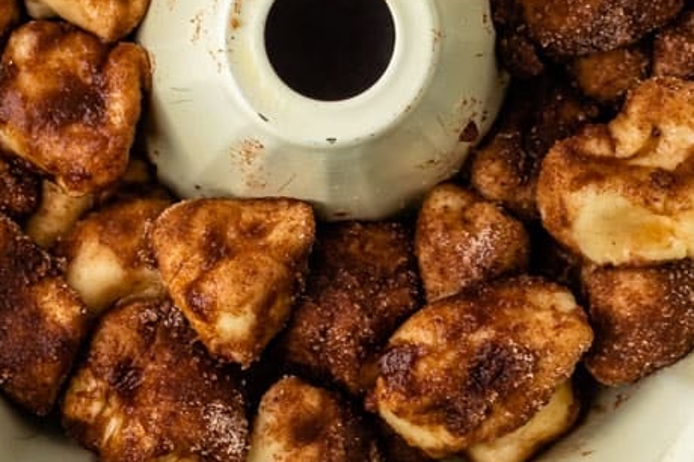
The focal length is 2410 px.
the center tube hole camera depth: 23 inches
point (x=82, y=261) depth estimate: 20 inches
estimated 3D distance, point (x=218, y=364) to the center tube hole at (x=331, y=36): 4 inches
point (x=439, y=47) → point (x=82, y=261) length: 3 inches
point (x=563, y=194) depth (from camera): 19 inches
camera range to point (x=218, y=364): 20 inches
